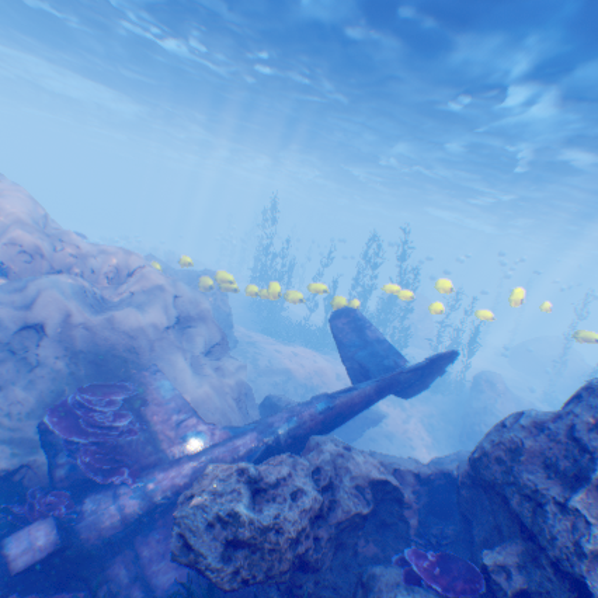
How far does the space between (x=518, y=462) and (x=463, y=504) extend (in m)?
1.77

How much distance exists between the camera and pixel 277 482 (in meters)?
6.40

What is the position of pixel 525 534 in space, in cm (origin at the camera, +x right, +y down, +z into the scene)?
(305, 318, 577)

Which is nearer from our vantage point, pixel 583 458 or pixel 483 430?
pixel 583 458

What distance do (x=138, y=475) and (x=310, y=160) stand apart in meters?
35.3

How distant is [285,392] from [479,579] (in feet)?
41.8

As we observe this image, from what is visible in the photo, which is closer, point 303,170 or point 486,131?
point 486,131

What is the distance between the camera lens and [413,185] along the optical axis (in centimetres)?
3865

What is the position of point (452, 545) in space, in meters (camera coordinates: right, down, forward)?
(2.70, 4.36, 7.51)

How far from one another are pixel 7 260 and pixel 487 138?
67.4 feet

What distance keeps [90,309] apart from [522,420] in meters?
9.15

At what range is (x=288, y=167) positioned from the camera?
46600mm

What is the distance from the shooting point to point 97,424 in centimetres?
784

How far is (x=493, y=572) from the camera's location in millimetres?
5727

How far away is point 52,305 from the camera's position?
9.78 m

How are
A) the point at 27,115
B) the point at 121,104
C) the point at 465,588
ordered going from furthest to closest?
1. the point at 27,115
2. the point at 121,104
3. the point at 465,588

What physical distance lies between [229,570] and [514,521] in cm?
396

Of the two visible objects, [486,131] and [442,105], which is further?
[486,131]

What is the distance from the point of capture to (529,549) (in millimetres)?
5667

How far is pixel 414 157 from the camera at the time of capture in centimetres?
2943

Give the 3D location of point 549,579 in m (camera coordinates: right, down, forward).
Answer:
(3.14, 3.52, 5.31)

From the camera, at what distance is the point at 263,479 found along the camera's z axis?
6440 millimetres

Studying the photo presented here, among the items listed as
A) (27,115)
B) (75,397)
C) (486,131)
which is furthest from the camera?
(27,115)
